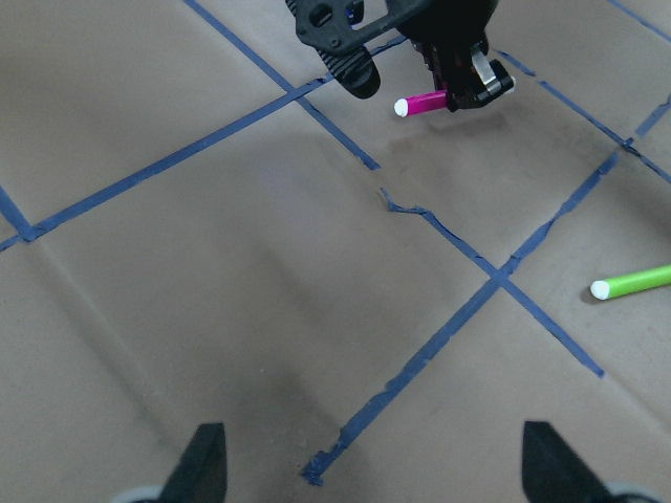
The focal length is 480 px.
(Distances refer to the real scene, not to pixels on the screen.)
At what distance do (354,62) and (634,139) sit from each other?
0.358 metres

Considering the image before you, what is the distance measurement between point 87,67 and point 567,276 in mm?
435

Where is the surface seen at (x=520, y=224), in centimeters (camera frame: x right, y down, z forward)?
(15.4, -2.2, 41.3)

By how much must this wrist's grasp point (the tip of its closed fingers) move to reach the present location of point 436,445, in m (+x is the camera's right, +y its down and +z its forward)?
(0.050, 0.066, 0.148)

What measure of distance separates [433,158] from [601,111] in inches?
8.63

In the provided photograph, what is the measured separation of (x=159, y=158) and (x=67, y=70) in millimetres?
119

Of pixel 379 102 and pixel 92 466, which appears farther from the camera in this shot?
pixel 379 102

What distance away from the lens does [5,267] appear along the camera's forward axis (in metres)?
0.311

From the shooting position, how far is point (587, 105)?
51.3 cm

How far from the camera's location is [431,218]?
0.399m

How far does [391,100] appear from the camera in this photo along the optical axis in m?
0.459

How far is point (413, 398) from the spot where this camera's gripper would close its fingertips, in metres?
0.169

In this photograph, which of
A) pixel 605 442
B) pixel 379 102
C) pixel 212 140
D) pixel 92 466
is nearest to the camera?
pixel 92 466

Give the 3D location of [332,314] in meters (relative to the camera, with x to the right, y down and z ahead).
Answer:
(-0.005, 0.045, 0.339)

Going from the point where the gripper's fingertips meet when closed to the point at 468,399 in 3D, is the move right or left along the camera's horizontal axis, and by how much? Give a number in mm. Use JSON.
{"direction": "right", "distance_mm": 75}

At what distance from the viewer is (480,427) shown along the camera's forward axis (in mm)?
320

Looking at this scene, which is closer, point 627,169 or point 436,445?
point 436,445

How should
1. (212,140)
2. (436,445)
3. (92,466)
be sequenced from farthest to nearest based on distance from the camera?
1. (212,140)
2. (436,445)
3. (92,466)

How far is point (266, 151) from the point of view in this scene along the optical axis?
399mm

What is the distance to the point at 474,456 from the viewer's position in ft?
1.017

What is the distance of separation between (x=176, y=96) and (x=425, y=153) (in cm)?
22.0

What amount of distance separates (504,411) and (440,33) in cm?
25.4

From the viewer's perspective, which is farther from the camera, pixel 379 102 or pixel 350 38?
pixel 379 102

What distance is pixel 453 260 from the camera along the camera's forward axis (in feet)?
1.253

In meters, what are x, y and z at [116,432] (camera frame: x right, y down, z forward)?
(-0.128, 0.104, 0.278)

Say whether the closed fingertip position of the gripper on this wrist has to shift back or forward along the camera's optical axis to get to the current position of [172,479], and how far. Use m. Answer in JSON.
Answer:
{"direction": "back", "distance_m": 0.047}

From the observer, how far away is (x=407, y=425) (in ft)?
1.022
